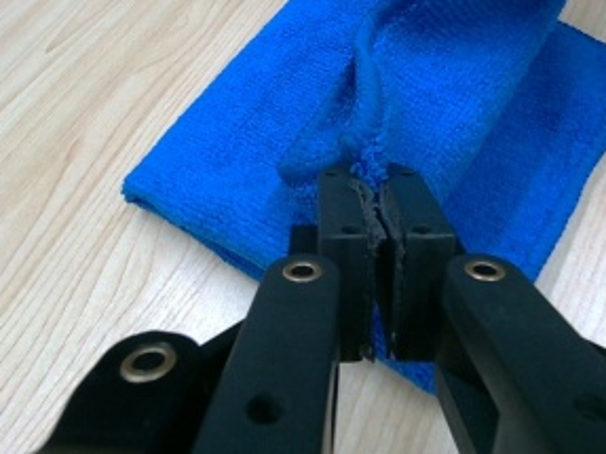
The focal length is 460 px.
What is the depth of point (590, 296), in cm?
13.5
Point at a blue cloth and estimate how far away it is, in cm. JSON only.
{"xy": [417, 66], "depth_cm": 12.7}
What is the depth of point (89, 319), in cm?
15.7
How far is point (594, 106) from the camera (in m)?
0.165
